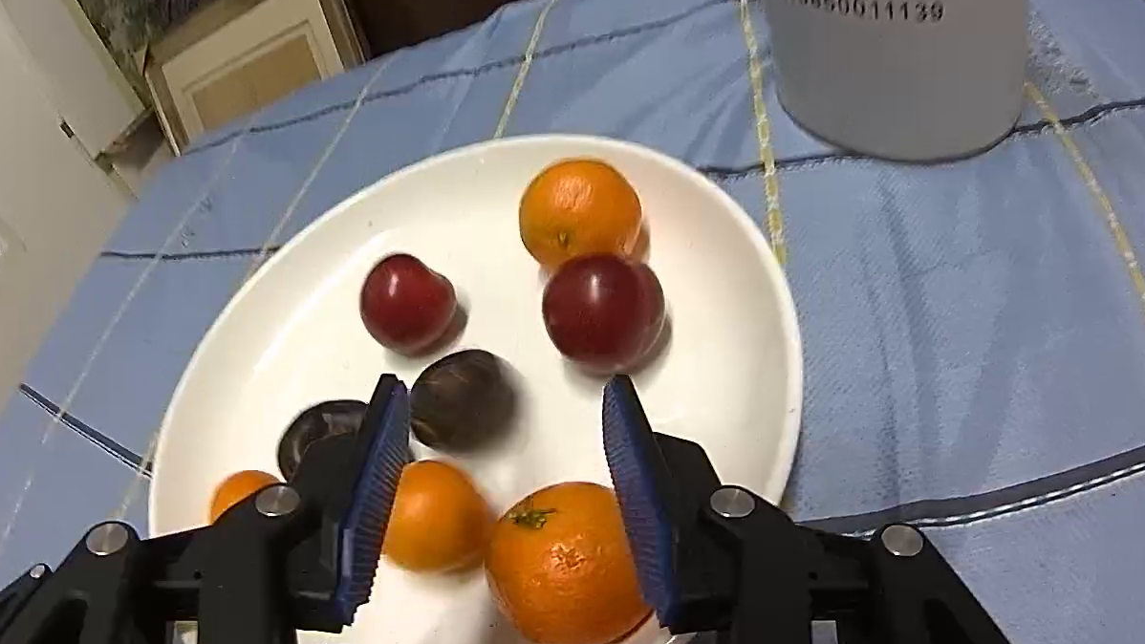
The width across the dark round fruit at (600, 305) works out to 3.9 cm.
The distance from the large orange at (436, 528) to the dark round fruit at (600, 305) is 8.2 cm.
